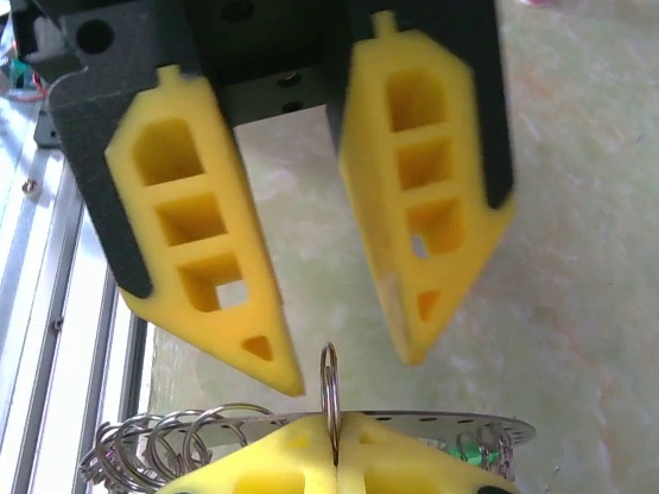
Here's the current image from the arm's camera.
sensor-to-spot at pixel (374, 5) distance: 8.1 centimetres
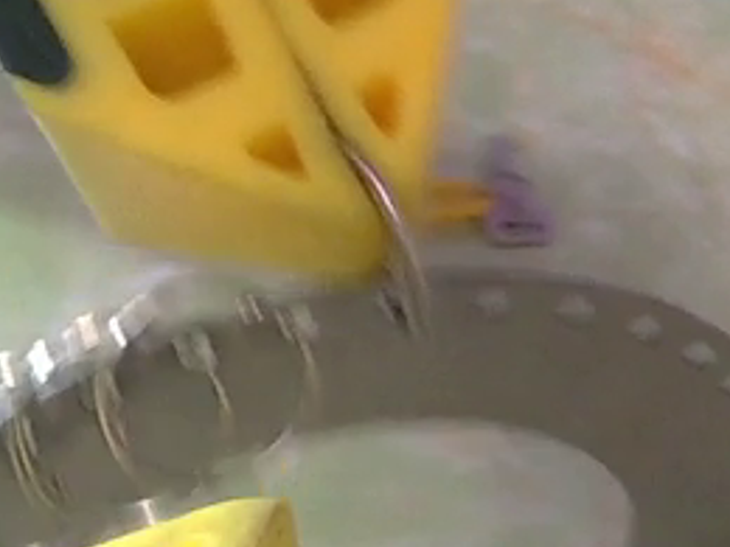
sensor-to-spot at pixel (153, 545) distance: 8.8 centimetres
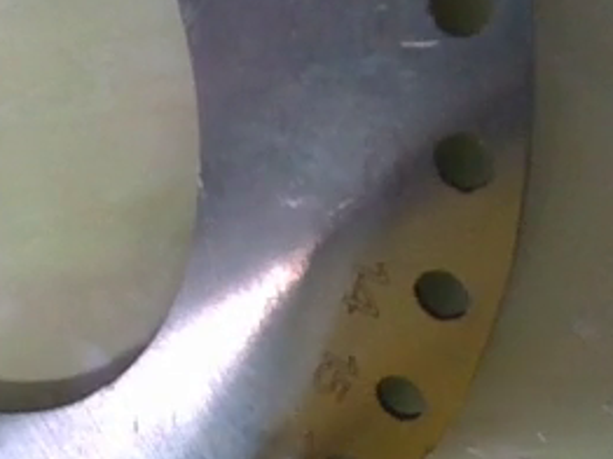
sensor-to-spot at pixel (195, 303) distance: 8.9 centimetres
